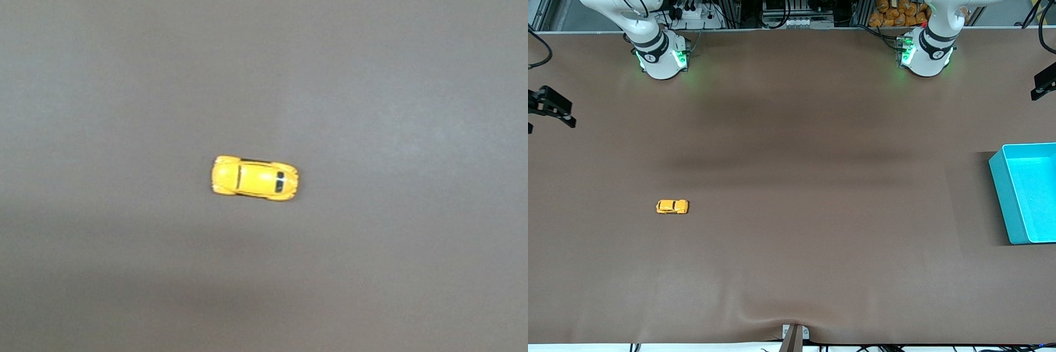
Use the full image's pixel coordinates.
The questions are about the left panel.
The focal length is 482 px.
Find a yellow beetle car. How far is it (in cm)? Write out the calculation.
Pixel: (255, 177)
Opposite edges: (211, 173), (298, 184)
Span in the image = √((298 − 211)² + (184 − 173)²) = 88 px
Actual span ≈ 10.6 cm
Depth = focal length × actual span ÷ span in the image = 482 × 10.6 ÷ 88 = 58.1 cm
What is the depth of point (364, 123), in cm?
59.8
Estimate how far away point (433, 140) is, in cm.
59.5
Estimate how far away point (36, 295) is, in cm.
63.2
